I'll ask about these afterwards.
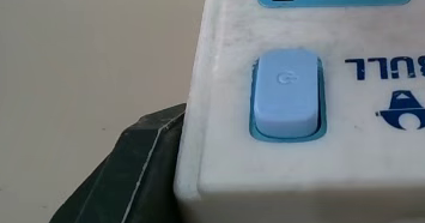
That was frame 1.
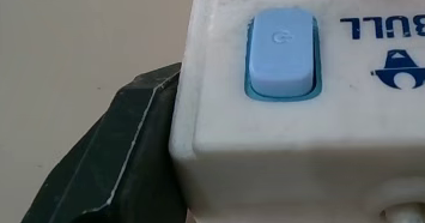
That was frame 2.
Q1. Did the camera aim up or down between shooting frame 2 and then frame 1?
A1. Up

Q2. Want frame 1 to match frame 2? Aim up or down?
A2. Down

